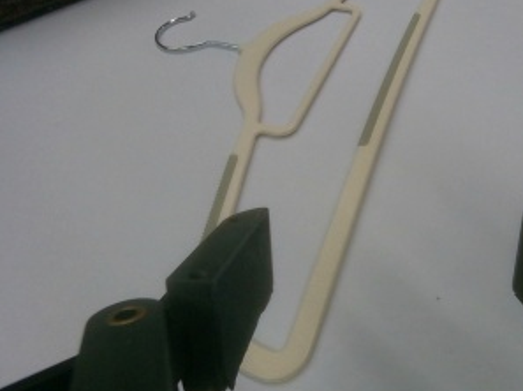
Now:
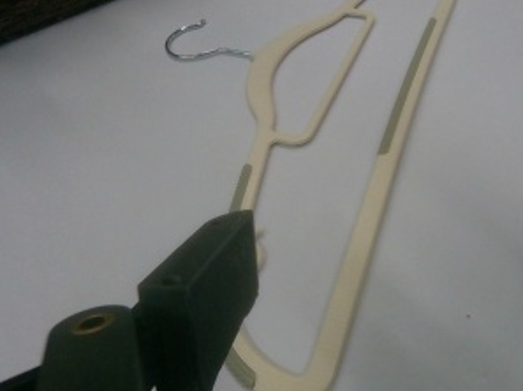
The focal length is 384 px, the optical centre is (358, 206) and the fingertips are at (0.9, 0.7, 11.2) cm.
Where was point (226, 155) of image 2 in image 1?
[212, 146]
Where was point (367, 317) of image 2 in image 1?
[343, 299]
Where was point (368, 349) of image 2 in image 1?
[344, 328]
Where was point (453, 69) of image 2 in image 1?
[435, 64]
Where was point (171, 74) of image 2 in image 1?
[161, 66]
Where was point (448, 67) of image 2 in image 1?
[430, 62]
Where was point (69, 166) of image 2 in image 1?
[61, 155]
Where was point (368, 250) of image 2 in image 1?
[346, 237]
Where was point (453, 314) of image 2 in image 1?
[427, 297]
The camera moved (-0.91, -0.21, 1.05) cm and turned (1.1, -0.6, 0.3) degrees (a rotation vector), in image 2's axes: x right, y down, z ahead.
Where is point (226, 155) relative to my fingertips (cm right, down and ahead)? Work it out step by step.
In image 1: (212, 146)
Lens distortion: small
With the camera's turn undone = (212, 146) rotated by (-1.1, 0.6, -0.3) degrees = (217, 154)
Disparity in x = 217 - 226 = -9 px, too small to triangulate
Depth by eye ~ 23.2 cm
Right of the camera = (x - centre x) * depth / focal length = (226 - 358) * 23.2 / 384 = -8.0 cm
Down from the camera = (y - centre y) * depth / focal length = (155 - 206) * 23.2 / 384 = -3.1 cm
Offset = (right, down, depth) - fingertips = (-8.0, -3.1, 23.2) - (0.9, 0.7, 11.2) = (-8.9, -3.8, 12.0) cm
Would the fingertips close on that exact spot? no
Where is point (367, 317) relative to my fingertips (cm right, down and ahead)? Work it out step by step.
In image 1: (343, 299)
Lens distortion: small
With the camera's turn undone = (343, 299) rotated by (-1.1, 0.6, -0.3) degrees = (347, 307)
Disparity in x = 347 - 367 = -20 px
Pixels from centre = 347 - 358 = -11 px
Depth = (focal length * move right - pixels from centre * move ahead) / disparity = (384 * (-0.91) - (-11) * 1.05) / (-20) = (-349.44 - (-11.55)) / (-20) = -337.89 / (-20) = 16.9 cm
Right of the camera = (x - centre x) * depth / focal length = (367 - 358) * 16.9 / 384 = 0.4 cm
Down from the camera = (y - centre y) * depth / focal length = (317 - 206) * 16.9 / 384 = 4.9 cm
Offset = (right, down, depth) - fingertips = (0.4, 4.9, 16.9) - (0.9, 0.7, 11.2) = (-0.5, 4.2, 5.7) cm
Would the fingertips close on that exact spot? no
